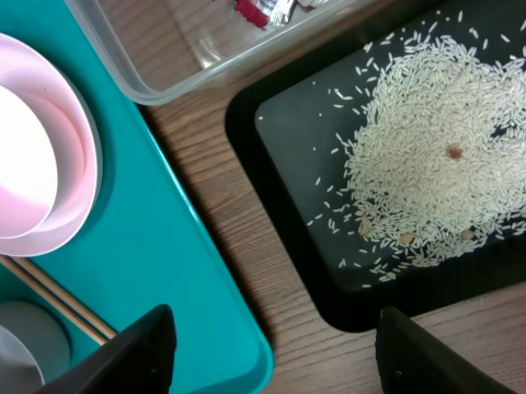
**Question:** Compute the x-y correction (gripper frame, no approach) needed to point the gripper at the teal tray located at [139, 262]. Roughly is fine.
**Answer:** 5 in to the left; 5 in down.

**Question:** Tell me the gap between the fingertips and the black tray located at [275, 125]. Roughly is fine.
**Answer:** 8 in.

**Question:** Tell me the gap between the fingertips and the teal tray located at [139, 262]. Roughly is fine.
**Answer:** 10 in.

